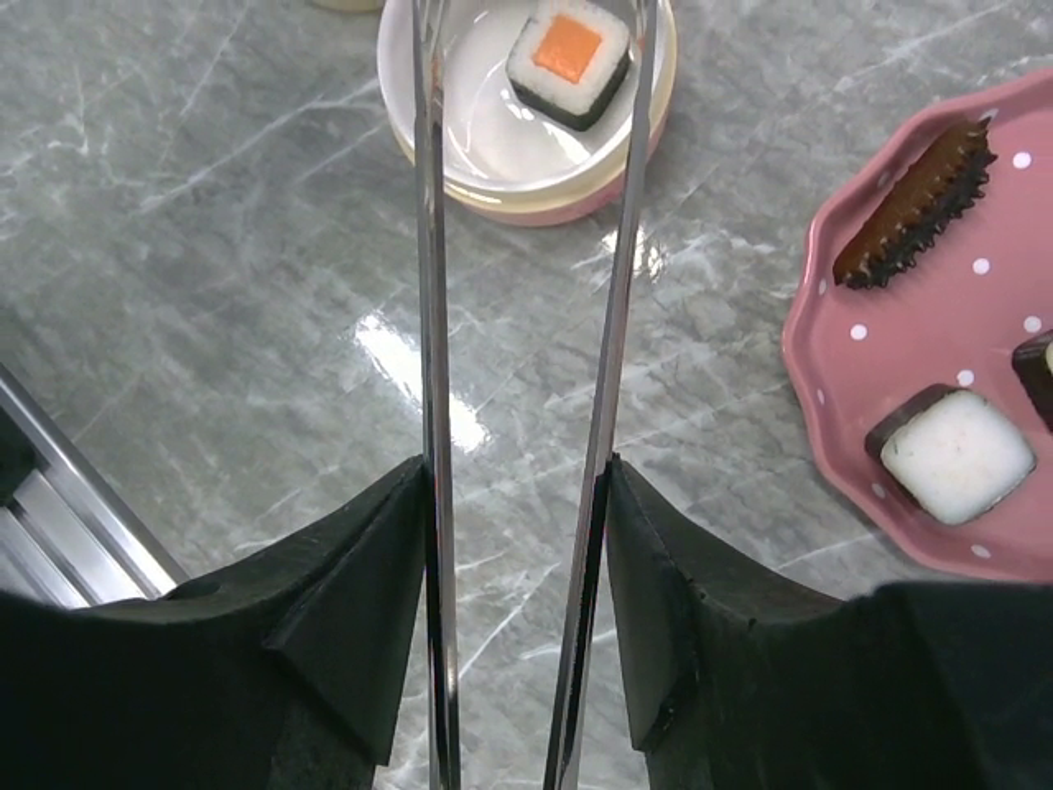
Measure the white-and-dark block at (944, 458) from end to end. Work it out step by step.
Real size ≈ 4.2 cm
Opposite edges: (909, 492), (996, 409)
Apparent size = √((996 − 909)² + (492 − 409)²) = 120 px
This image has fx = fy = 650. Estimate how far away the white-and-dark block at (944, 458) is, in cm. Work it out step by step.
Depth = focal length × real size / apparent size = 650 × 4.2 / 120 = 22.8 cm
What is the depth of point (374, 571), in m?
0.100
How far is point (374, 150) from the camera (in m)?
0.306
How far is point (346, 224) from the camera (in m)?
0.310
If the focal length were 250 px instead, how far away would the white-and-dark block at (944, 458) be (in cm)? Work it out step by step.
Depth = focal length × real size / apparent size = 250 × 4.2 / 120 = 8.8 cm
